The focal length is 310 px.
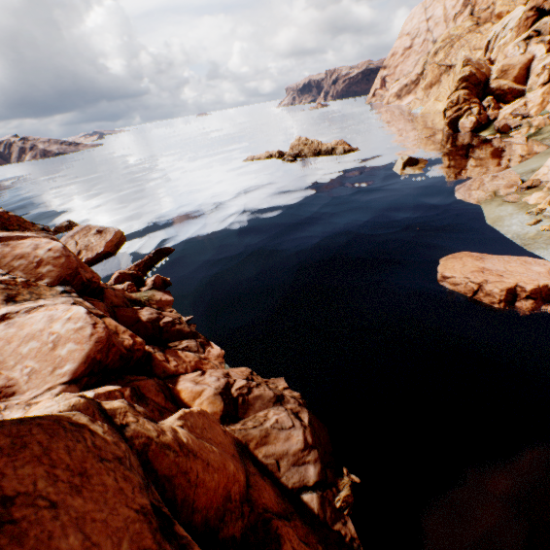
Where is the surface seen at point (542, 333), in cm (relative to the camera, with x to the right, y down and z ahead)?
(889, 194, 1002)

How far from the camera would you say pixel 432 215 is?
19.5m

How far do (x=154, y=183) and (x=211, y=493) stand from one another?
46.3 meters

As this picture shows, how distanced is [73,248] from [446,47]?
273ft

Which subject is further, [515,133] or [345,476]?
[515,133]

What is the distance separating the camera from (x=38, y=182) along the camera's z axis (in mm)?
67284

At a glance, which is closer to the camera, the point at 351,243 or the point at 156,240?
the point at 351,243

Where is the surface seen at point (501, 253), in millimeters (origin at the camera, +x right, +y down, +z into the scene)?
(10867, -1055, 14520)

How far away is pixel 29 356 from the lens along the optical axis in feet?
21.2

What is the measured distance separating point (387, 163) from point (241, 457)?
33.0 m

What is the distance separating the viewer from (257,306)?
14234mm

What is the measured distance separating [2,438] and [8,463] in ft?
0.83

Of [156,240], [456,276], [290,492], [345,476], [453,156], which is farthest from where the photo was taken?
[453,156]

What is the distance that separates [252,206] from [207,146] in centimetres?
5571

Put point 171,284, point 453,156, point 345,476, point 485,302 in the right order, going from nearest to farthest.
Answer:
1. point 345,476
2. point 485,302
3. point 171,284
4. point 453,156

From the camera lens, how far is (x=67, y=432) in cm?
275

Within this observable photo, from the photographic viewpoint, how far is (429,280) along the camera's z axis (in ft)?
44.9

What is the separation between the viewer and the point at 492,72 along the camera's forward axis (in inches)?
1572

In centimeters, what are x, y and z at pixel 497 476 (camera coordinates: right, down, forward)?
(503, 456, 686)

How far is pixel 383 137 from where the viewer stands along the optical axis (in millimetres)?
46938

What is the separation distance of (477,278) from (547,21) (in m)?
46.2

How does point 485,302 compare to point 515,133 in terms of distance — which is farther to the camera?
point 515,133

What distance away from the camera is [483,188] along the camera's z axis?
68.1 feet
